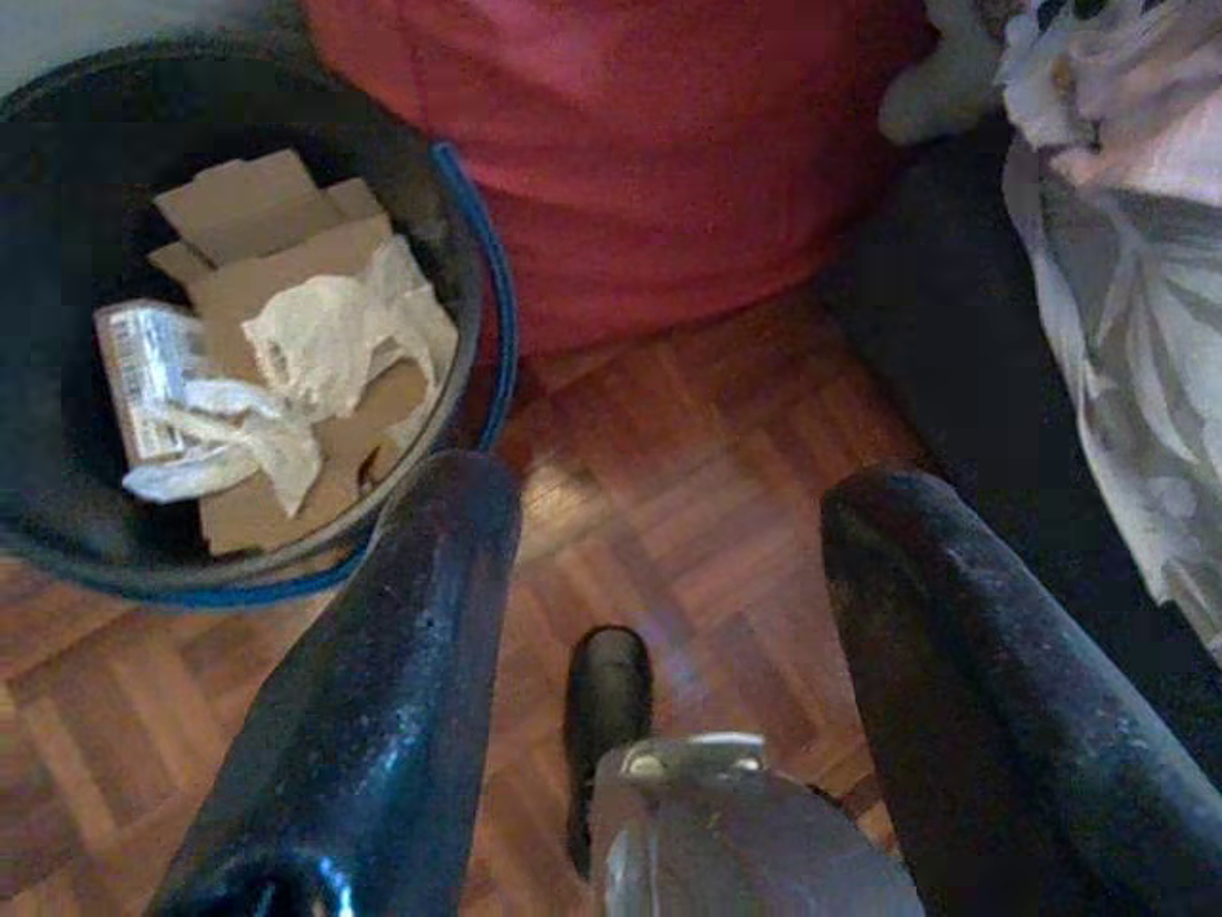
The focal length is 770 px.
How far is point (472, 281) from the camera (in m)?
0.417
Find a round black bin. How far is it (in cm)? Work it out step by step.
Pixel: (121, 125)
Endpoints: (242, 48), (242, 581)
Apparent size = 581 - 48 = 533 px
Actual size ≈ 29.9 cm
Distance from the camera = focal length * actual size / apparent size = 770 * 29.9 / 533 = 43.2 cm
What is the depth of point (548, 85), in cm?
39.0
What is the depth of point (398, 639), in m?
0.063
